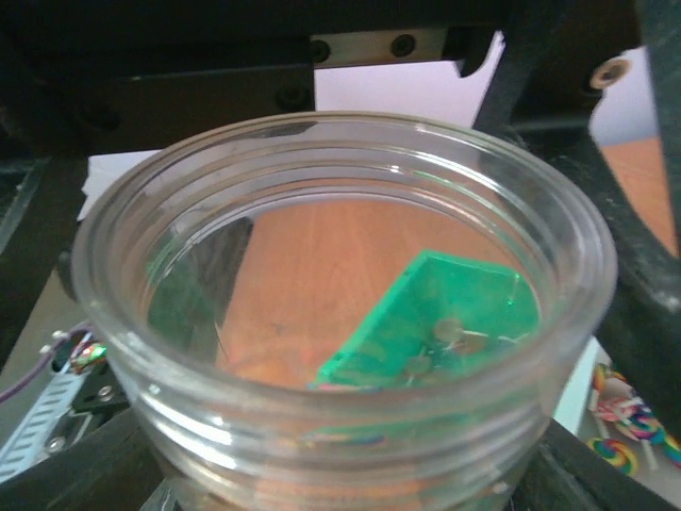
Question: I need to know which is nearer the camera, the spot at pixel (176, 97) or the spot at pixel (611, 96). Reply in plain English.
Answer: The closer one is the spot at pixel (176, 97).

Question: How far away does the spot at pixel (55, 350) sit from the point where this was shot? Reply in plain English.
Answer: 44.2 centimetres.

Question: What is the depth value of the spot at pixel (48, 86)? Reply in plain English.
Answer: Roughly 8.3 centimetres.

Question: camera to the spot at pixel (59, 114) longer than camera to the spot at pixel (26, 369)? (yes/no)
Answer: No.

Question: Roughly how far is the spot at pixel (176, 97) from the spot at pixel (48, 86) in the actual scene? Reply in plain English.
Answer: Roughly 2.4 centimetres in a straight line.

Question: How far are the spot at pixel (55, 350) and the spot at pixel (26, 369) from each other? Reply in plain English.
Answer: Close to 3.0 centimetres.

